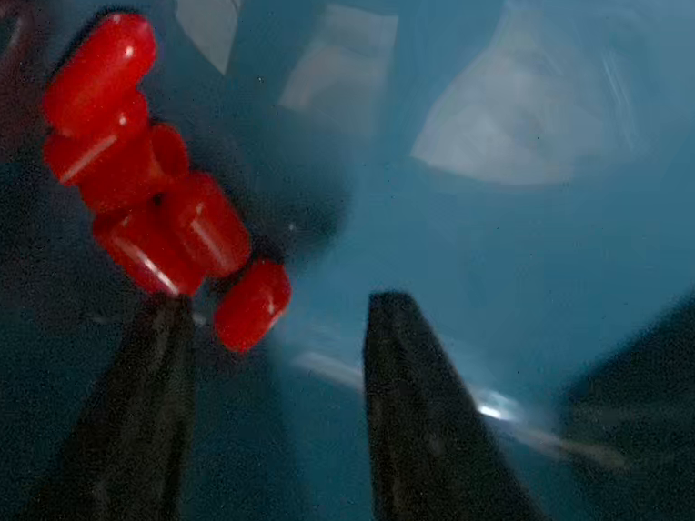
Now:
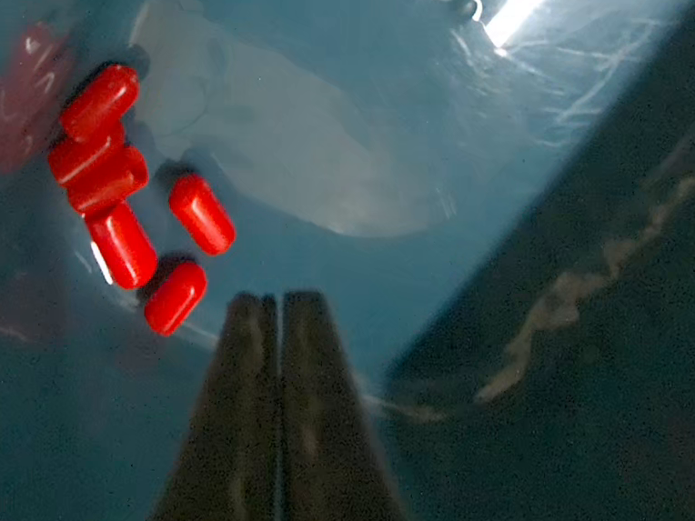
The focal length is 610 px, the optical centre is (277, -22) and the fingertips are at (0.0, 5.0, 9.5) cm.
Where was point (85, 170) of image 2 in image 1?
[95, 166]
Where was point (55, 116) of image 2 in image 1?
[37, 97]
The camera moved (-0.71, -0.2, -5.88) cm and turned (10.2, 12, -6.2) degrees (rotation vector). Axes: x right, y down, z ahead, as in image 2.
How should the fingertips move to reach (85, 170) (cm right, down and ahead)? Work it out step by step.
In image 1: (95, 166)
Lens distortion: small
Corrected for the turn = (95, 166) rotated by (-10.2, -12, 6.2) degrees = (-107, 287)
Disparity in x = -107 - 85 = -192 px
Pixels from centre = -107 - 277 = -384 px
Depth = (focal length * move right - pixels from centre * move ahead) / disparity = (610 * (-0.71) - (-384) * (-5.88)) / (-192) = (-433.1 - 2257.92) / (-192) = -2691.02 / (-192) = 14.0 cm
Right of the camera ≈ -4.4 cm
Down from the camera ≈ 4.1 cm
From the fingertips = (right, down, depth) - fingertips = (-4.4, 4.1, 14.0) - (0.0, 5.0, 9.5) = (-4.4, -0.9, 4.5) cm
Between the fingers? no
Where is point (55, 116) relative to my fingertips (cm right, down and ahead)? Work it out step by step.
In image 1: (37, 97)
Lens distortion: small
Corrected for the turn = (37, 97) rotated by (-10.2, -12, 6.2) degrees = (-166, 198)
Disparity in x = -166 - 55 = -221 px
Pixels from centre = -166 - 277 = -443 px
Depth = (focal length * move right - pixels from centre * move ahead) / disparity = (610 * (-0.71) - (-443) * (-5.88)) / (-221) = (-433.1 - 2604.84) / (-221) = -3037.94 / (-221) = 13.7 cm
Right of the camera ≈ -5.0 cm
Down from the camera ≈ 2.9 cm
From the fingertips = (right, down, depth) - fingertips = (-5.0, 2.9, 13.7) - (0.0, 5.0, 9.5) = (-5.0, -2.1, 4.2) cm
Between the fingers? no
